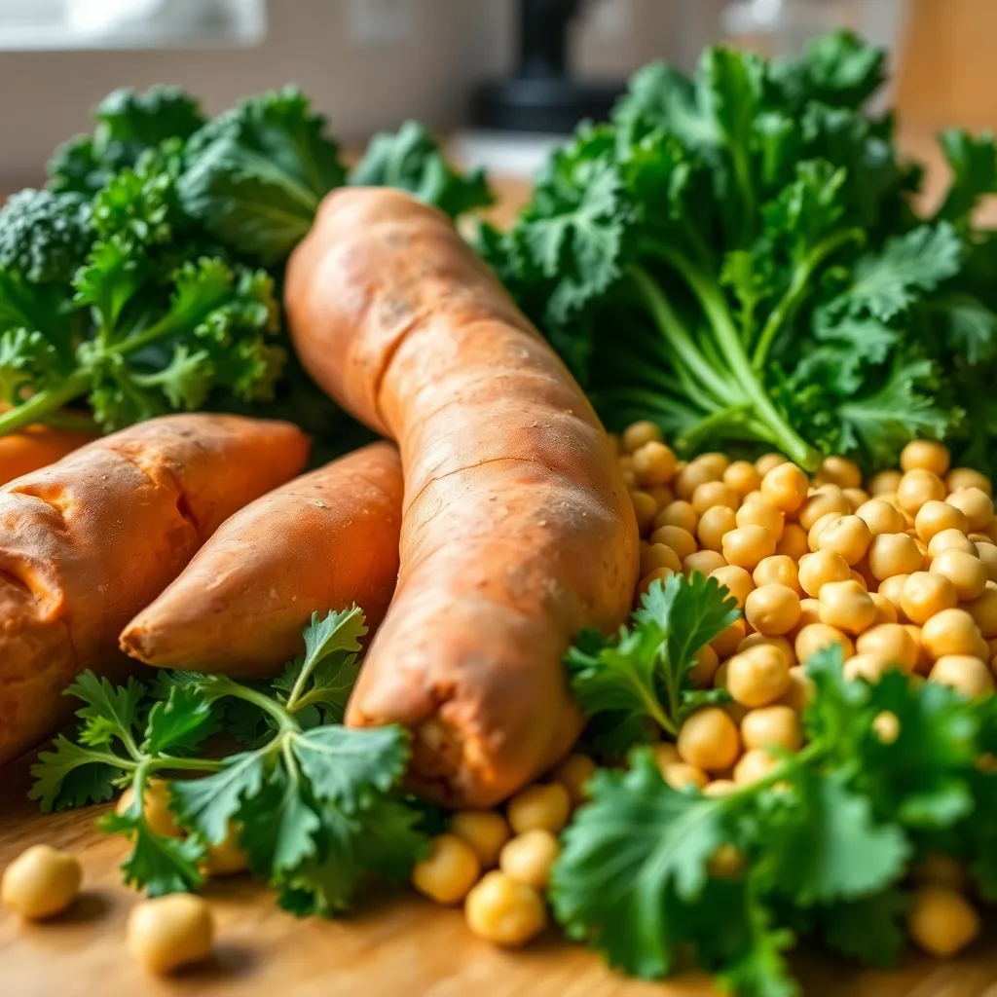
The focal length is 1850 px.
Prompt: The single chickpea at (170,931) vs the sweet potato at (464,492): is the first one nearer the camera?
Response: yes

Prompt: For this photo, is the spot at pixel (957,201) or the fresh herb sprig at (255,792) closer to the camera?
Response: the fresh herb sprig at (255,792)

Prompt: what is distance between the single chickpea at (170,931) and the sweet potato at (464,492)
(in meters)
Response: 0.093 m

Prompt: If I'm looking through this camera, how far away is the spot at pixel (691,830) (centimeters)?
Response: 26.7 cm

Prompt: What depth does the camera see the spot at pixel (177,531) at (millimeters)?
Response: 346 mm

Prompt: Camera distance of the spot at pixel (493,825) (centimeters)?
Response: 29.0 cm

